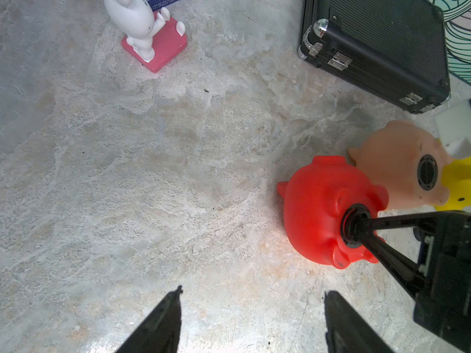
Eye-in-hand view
Query: Is the white figurine in the direction the gripper goes when it moves left in the camera image?
A: yes
B: no
Result: A
Query: Suppose the red piggy bank and the white figurine swapped spots. In the image, which side of the white figurine would the red piggy bank then be on: left or right?
A: left
B: right
Result: A
Query: If the gripper slid straight sideways into the red piggy bank, which side of the red piggy bank, as the camera sees it, would not take the hit, left or right?
A: right
B: left
Result: A
